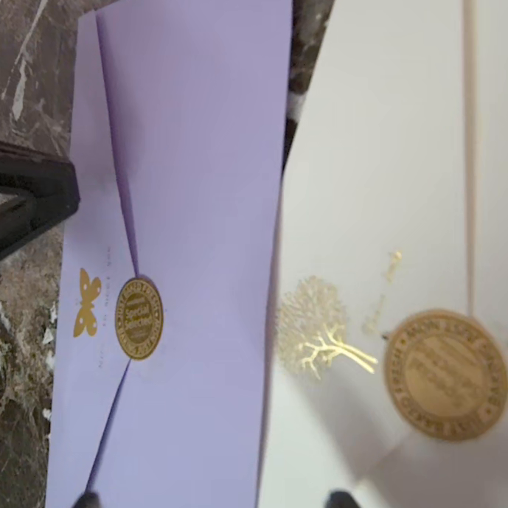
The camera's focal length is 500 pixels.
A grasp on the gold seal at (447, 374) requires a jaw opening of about 24 mm.
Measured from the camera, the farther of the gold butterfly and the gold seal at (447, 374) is the gold butterfly.
